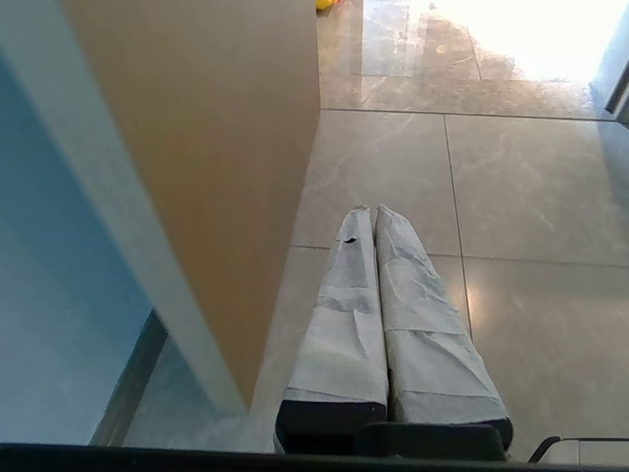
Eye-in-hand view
What is the distance between the camera and the surface at x=209, y=204 in cm? Number only.

51.4

From the camera's point of view, is the surface at x=231, y=93 or the surface at x=278, y=364 farther away?

surface at x=278, y=364

In the actual world, the surface at x=231, y=93 is how far from the surface at x=486, y=253 in cm? Number only.

68.6

How far away does the surface at x=486, y=253 sit from the point where this was shot in cm? Number only.

97.0

